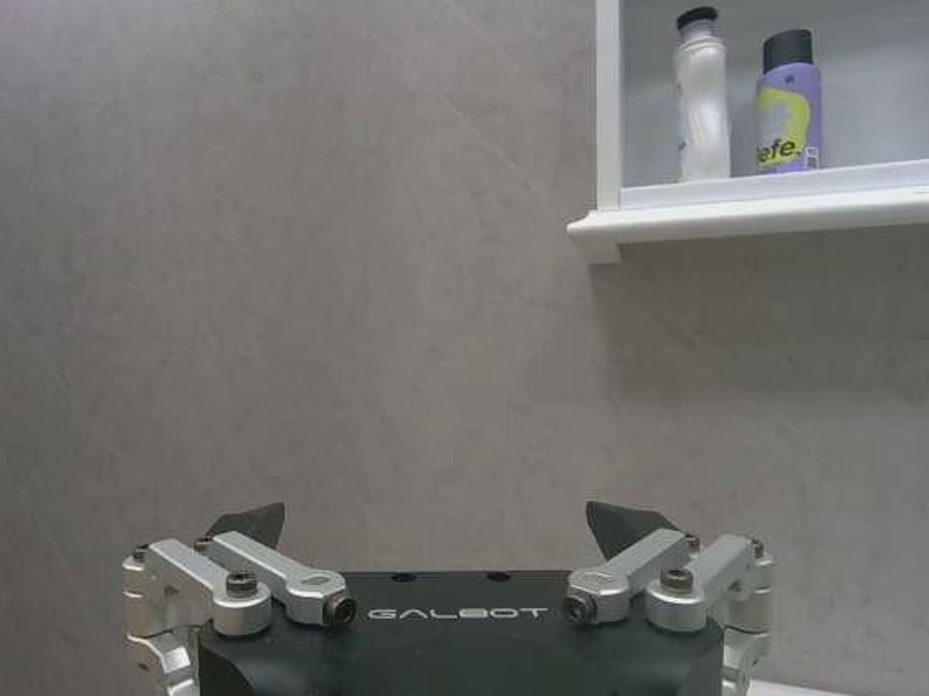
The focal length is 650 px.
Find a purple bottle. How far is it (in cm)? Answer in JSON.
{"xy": [790, 83], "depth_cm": 49.0}
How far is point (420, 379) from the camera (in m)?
0.672
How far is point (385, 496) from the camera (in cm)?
68.4
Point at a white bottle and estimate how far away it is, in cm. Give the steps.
Position in the image: (700, 52)
Opposite edges: (698, 9), (706, 177)
Apparent span = sqrt((706 - 698)^2 + (177 - 9)^2) = 168 px
True span ≈ 13.7 cm
Depth = focal length * true span / apparent span = 650 * 13.7 / 168 = 53.0 cm
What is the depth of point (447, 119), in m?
0.666
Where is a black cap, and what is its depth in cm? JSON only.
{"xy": [790, 47], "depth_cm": 49.4}
